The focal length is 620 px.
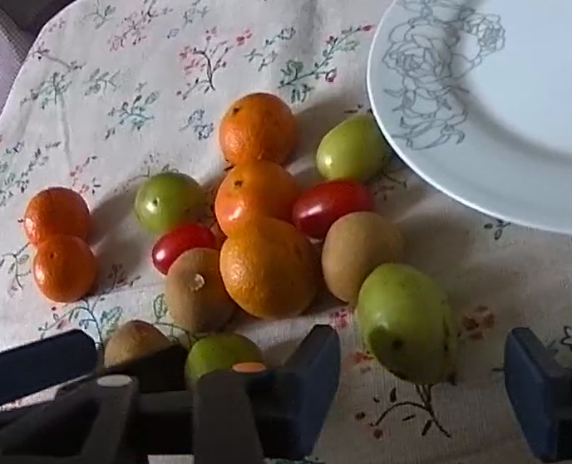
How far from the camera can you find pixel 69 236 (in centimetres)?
27.1

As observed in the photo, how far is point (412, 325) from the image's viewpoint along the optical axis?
0.540ft

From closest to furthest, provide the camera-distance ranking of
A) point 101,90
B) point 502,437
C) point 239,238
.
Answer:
1. point 502,437
2. point 239,238
3. point 101,90

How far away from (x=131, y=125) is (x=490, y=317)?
233 millimetres

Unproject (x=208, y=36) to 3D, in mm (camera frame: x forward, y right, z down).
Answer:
(353, -49, -114)

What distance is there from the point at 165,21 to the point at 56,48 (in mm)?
116

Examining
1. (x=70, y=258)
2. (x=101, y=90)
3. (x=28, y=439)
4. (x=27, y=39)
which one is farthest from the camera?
(x=27, y=39)

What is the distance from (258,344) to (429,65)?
0.417 feet

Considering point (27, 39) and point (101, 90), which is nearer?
point (101, 90)

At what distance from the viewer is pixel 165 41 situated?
0.375 metres

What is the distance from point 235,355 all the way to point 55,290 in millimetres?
115

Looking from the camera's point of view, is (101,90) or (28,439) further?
(101,90)

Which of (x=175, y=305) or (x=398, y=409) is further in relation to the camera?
(x=175, y=305)

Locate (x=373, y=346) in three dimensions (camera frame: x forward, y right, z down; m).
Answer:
(0.172, 0.024, 0.032)

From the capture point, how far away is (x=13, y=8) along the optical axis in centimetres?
57.4

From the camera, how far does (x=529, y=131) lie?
0.667ft

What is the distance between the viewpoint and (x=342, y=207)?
0.211m

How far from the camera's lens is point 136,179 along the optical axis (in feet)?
0.998

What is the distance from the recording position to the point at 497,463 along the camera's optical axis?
15.3 centimetres

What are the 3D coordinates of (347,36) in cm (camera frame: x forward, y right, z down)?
(29.1, 2.8, -9.5)

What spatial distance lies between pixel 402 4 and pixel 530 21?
0.059 m

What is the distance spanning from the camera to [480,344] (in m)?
0.175

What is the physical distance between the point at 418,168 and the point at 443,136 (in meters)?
0.018
